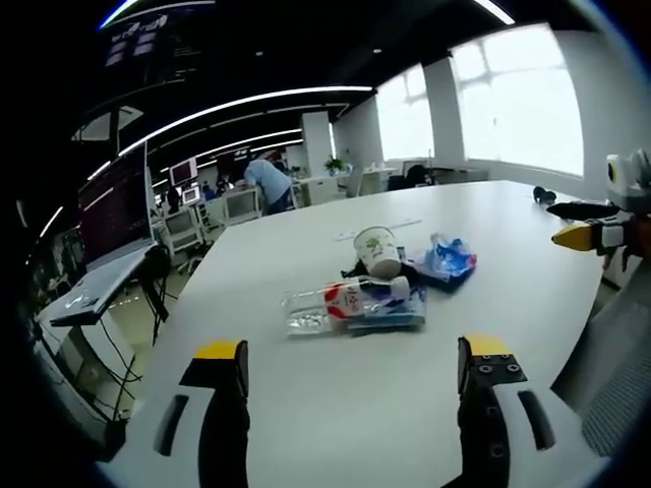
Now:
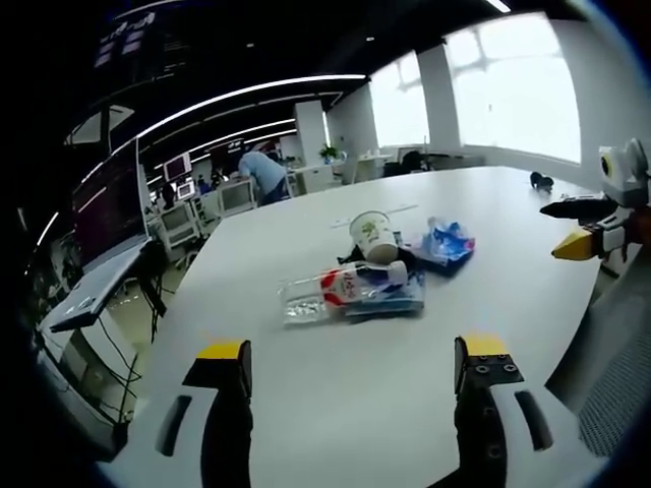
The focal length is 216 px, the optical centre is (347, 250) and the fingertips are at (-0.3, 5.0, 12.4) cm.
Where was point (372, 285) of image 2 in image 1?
[375, 299]
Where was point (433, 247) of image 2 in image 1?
[436, 263]
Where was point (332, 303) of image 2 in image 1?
[335, 316]
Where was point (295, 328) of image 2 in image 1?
[298, 340]
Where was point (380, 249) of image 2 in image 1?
[384, 264]
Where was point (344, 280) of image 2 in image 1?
[348, 294]
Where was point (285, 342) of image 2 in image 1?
[288, 352]
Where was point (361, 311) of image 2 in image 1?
[364, 325]
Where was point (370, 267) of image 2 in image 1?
[373, 282]
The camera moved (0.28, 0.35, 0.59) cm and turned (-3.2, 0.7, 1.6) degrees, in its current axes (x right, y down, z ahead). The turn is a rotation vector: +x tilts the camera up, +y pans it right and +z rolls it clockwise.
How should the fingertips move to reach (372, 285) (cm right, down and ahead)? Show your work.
In image 1: (375, 299)
Lens distortion: small
With the camera's turn undone = (375, 299) rotated by (3.2, -0.7, -1.6) degrees = (373, 286)
Shift in x = 373 - 372 = 1 px, too small to triangulate
Estimated depth ≈ 28.4 cm
Right of the camera = (x - centre x) × depth / focal length = (372 - 347) × 28.4 / 216 = 3.3 cm
Down from the camera = (y - centre y) × depth / focal length = (285 - 250) × 28.4 / 216 = 4.6 cm
Offset = (right, down, depth) - fingertips = (3.3, 4.6, 28.4) - (-0.3, 5.0, 12.4) = (3.6, -0.4, 16.0) cm
Between the fingers? no
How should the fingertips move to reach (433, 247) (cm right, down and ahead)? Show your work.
In image 1: (436, 263)
Lens distortion: small
With the camera's turn undone = (436, 263) rotated by (3.2, -0.7, -1.6) degrees = (433, 248)
Shift in y = 248 - 247 = 1 px, too small to triangulate
Estimated depth ≈ 32.5 cm
Right of the camera ≈ 13.8 cm
Down from the camera ≈ -0.5 cm
Offset = (right, down, depth) - fingertips = (13.8, -0.5, 32.5) - (-0.3, 5.0, 12.4) = (14.1, -5.5, 20.1) cm
Between the fingers? no
